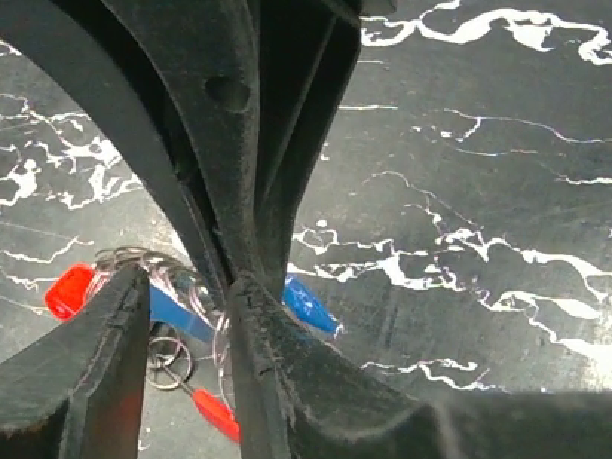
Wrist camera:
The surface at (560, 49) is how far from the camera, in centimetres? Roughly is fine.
33 centimetres.
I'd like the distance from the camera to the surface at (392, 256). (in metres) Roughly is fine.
0.30 metres.
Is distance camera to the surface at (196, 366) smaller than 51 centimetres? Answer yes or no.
Yes.
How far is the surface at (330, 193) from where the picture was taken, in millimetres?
316 millimetres.
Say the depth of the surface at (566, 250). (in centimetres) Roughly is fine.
29 centimetres.
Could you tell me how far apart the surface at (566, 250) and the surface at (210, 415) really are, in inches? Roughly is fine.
7 inches.
